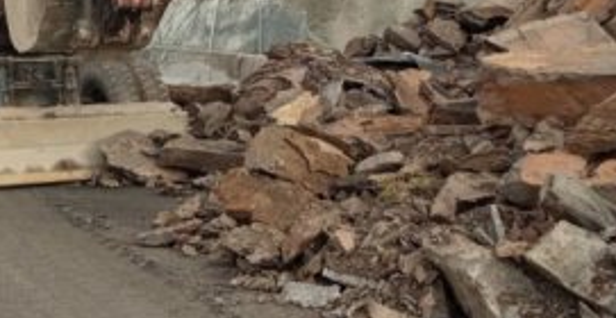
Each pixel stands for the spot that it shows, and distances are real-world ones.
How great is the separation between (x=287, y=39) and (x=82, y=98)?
5.66 meters

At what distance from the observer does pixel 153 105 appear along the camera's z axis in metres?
9.79

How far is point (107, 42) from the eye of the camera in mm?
9178

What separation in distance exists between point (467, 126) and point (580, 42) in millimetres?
1081

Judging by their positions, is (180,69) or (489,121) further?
(180,69)

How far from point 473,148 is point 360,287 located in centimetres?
196

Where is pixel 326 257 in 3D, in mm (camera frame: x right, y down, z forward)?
(102, 565, 6373)

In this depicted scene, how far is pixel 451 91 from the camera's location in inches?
364

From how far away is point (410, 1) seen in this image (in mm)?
14346

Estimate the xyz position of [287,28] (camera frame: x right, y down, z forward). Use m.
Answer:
(-0.30, -1.90, 15.89)

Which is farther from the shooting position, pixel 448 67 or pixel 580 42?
pixel 448 67

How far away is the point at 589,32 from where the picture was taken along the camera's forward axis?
849cm

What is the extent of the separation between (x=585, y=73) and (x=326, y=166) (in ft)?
6.04

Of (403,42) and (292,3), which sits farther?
(292,3)

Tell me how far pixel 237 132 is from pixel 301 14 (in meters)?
6.08

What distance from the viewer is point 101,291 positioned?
622 centimetres

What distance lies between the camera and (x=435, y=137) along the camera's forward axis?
26.9ft

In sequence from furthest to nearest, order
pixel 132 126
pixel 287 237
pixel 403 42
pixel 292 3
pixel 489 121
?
pixel 292 3
pixel 403 42
pixel 132 126
pixel 489 121
pixel 287 237

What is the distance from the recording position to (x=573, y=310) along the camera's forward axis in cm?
533

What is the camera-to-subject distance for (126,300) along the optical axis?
19.9 ft

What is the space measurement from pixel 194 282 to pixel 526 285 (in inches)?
77.3

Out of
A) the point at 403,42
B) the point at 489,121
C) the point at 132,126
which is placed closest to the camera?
the point at 489,121

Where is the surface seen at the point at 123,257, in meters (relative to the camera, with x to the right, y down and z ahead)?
(-1.16, 0.62, 6.95)
